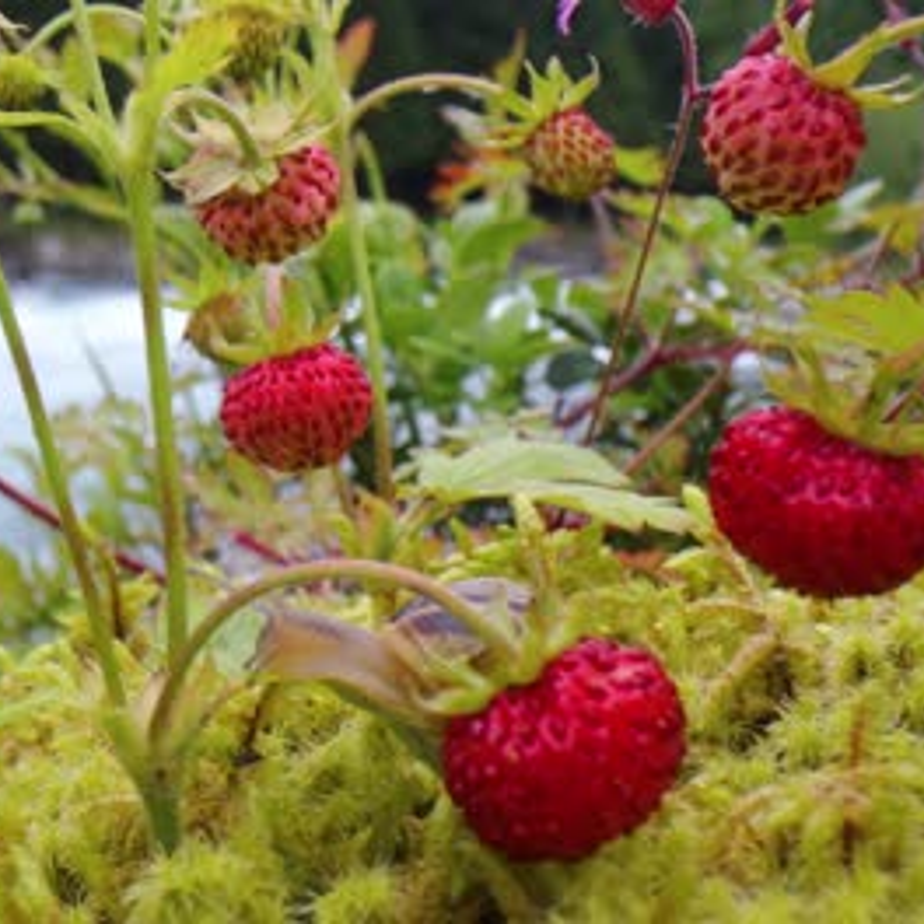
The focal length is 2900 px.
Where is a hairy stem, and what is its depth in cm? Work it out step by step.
Position in the image: (159, 400)
Edge pixels: (148, 141), (180, 645)
Size in the image = sqrt((180 - 148)^2 + (645 - 141)^2) = 505 px
Physical size ≈ 3.1 cm
Depth = focal length * physical size / size in the image = 2900 * 3.1 / 505 = 17.8 cm
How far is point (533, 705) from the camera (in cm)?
15.9
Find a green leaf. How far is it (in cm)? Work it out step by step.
Position in the image: (544, 481)
Edge pixels: (418, 460), (687, 516)
Size in the image = sqrt((687 - 418)^2 + (516 - 460)^2) = 275 px
Physical size ≈ 1.8 cm
Depth = focal length * physical size / size in the image = 2900 * 1.8 / 275 = 19.0 cm
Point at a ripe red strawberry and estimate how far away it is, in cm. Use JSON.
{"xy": [827, 505], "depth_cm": 16.0}
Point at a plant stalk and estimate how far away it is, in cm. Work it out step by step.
Position in the image: (313, 579)
Edge pixels: (173, 652), (449, 589)
Size in the image = sqrt((449 - 173)^2 + (652 - 589)^2) = 283 px
Physical size ≈ 1.6 cm
Depth = focal length * physical size / size in the image = 2900 * 1.6 / 283 = 16.4 cm
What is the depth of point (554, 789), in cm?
15.8
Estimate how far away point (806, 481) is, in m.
0.161
